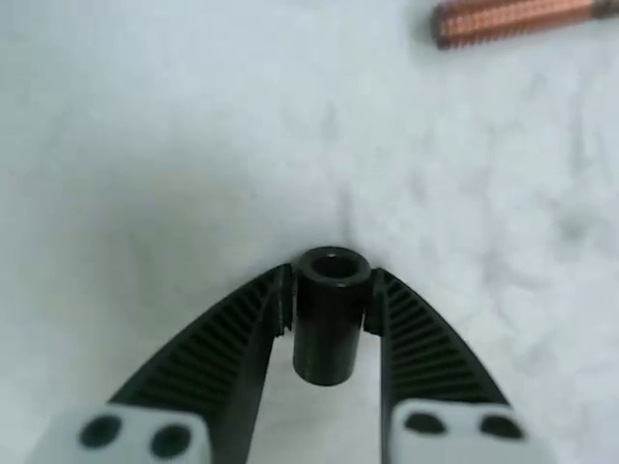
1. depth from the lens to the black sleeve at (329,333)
About 4.8 in from the camera.
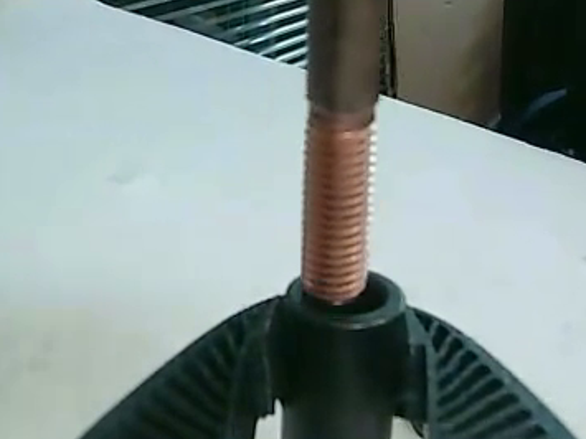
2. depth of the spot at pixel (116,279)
About 13.9 in from the camera.
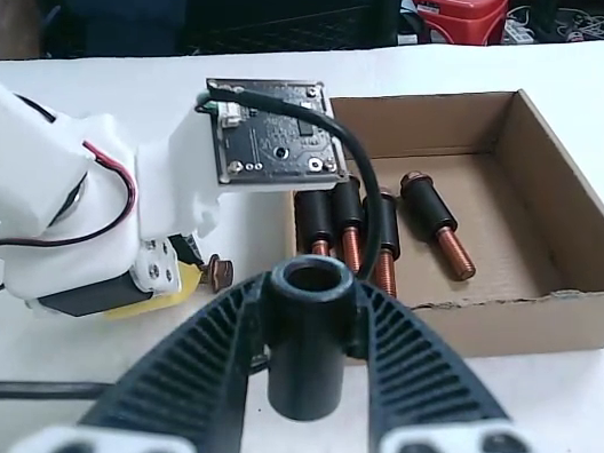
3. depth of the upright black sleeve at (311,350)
About 4.8 in from the camera.
